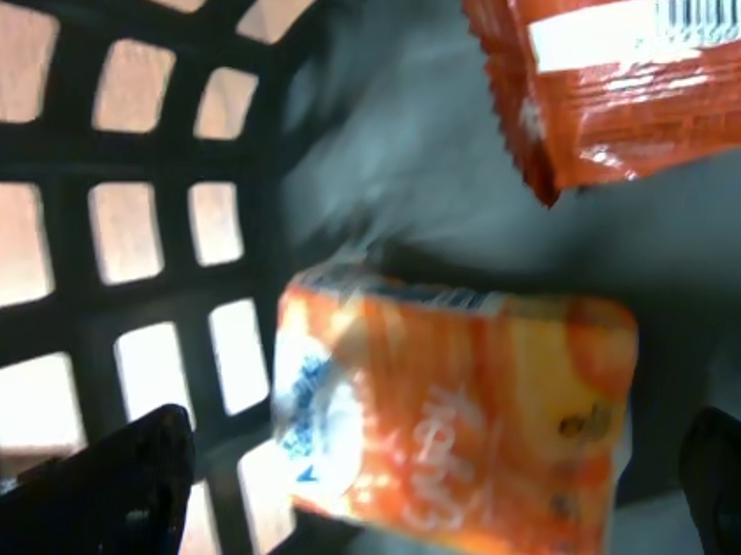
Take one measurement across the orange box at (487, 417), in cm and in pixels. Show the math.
Actual size ≈ 7.3 cm
Endpoints: (274, 378), (628, 443)
Apparent size = √((628 − 274)² + (443 − 378)²) = 360 px
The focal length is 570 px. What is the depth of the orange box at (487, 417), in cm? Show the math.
Distance = focal length × actual size / apparent size = 570 × 7.3 / 360 = 11.6 cm
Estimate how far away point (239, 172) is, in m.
0.139
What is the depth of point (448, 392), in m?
0.107
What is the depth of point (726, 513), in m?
0.082
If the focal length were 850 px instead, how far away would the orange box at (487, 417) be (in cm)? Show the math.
Distance = focal length × actual size / apparent size = 850 × 7.3 / 360 = 17.2 cm
